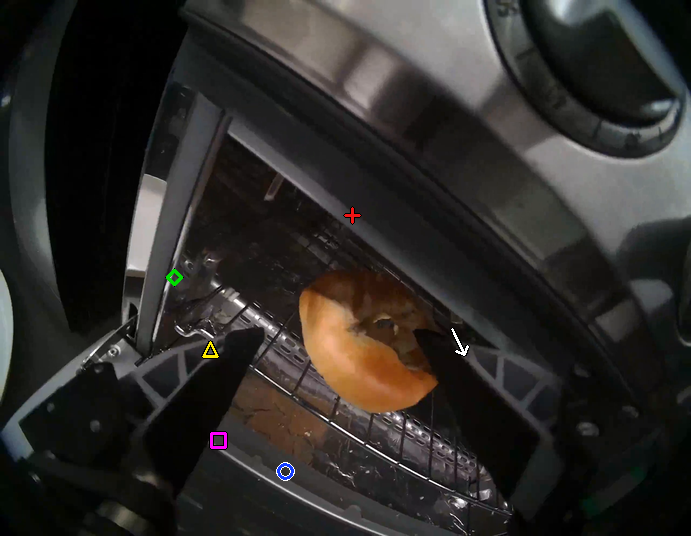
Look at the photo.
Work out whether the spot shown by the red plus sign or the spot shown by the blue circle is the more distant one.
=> spot shown by the blue circle
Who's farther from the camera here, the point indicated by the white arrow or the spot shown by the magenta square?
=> spot shown by the magenta square
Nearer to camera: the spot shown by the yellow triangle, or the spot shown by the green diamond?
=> spot shown by the yellow triangle
